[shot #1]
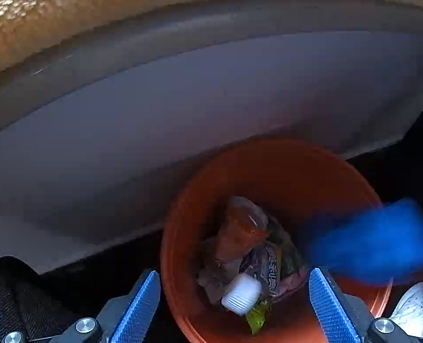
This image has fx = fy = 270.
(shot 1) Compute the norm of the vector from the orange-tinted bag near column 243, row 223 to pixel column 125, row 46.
22.3 centimeters
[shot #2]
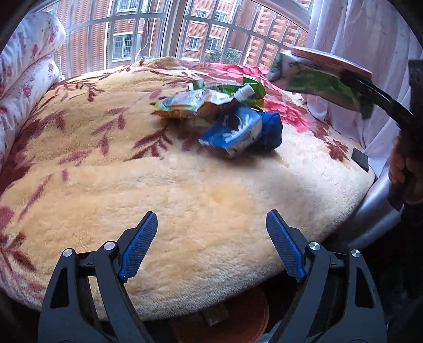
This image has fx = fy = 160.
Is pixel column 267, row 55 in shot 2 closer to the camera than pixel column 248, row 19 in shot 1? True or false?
False
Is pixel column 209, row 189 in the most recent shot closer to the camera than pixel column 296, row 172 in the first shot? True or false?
True
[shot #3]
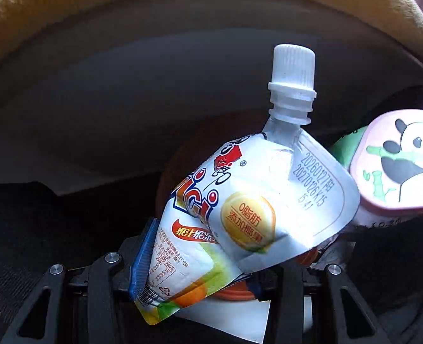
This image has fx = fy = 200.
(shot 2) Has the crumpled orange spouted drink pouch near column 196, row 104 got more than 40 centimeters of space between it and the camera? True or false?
False
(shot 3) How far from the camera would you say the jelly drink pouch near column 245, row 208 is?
5.8 centimeters
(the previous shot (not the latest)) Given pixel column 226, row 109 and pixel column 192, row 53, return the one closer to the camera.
Pixel column 226, row 109
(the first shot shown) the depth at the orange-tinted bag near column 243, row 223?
27.4 centimeters
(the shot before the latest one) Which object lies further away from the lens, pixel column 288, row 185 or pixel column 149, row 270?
Pixel column 288, row 185
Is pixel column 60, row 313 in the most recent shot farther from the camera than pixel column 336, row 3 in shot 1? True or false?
False
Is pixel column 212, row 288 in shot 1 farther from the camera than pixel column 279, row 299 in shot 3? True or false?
True
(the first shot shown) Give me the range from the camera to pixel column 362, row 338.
5.9 centimeters
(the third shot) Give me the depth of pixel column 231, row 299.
19.1 centimeters
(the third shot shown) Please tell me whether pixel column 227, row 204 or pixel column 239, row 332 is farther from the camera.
Pixel column 239, row 332
